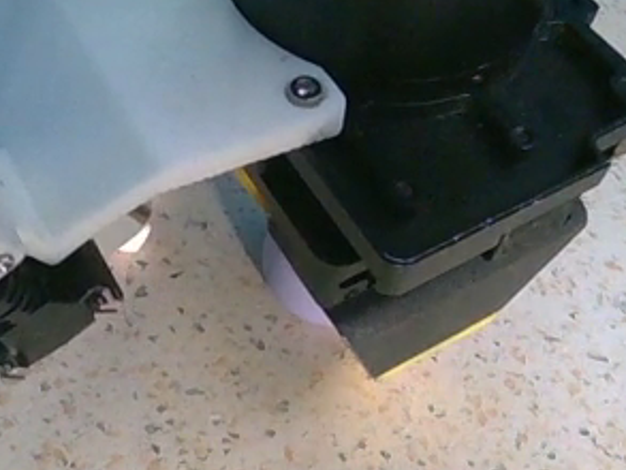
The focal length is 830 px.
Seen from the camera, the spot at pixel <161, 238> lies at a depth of 23.5 centimetres.
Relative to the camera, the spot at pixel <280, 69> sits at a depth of 13.0 centimetres.
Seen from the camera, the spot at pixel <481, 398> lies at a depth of 22.9 centimetres.
